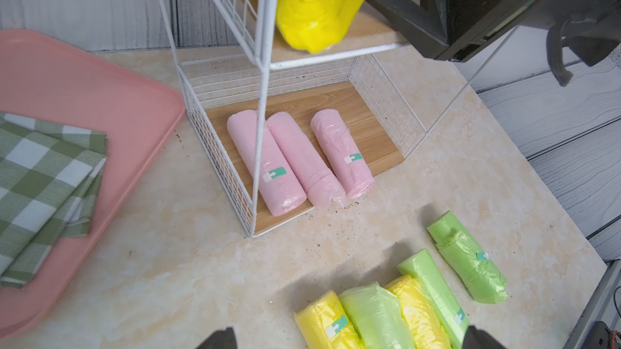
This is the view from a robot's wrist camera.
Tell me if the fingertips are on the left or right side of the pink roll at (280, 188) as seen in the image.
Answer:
Right.
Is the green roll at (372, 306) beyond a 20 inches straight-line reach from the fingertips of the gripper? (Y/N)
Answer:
N.
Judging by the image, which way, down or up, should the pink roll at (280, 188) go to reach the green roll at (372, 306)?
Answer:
Down.
